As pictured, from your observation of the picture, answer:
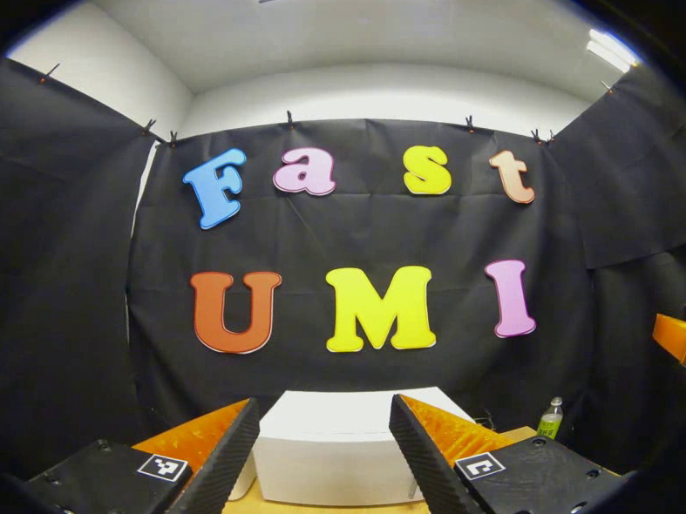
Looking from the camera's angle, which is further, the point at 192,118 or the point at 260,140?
the point at 192,118

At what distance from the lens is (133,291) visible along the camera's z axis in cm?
77.1

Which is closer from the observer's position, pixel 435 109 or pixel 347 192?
pixel 347 192

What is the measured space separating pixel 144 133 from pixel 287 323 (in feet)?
3.517

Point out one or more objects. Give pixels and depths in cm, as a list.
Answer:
- white microwave [335, 458]: 32.8 cm

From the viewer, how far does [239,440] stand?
92 mm

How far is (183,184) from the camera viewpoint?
0.914 meters

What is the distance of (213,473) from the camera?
58 millimetres

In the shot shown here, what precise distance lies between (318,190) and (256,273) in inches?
14.88

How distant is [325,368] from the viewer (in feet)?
2.454

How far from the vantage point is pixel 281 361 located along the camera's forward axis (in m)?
0.748

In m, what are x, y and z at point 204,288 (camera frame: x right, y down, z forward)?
(-0.442, 0.109, 0.806)

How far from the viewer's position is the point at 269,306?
80.1 centimetres

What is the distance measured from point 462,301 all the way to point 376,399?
439mm

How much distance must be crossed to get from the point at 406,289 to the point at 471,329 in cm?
25.1

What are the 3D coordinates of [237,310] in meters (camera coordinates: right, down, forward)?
(-0.322, 0.183, 0.793)

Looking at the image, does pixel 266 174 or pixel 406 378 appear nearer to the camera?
pixel 406 378

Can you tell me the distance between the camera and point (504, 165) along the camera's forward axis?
939 mm
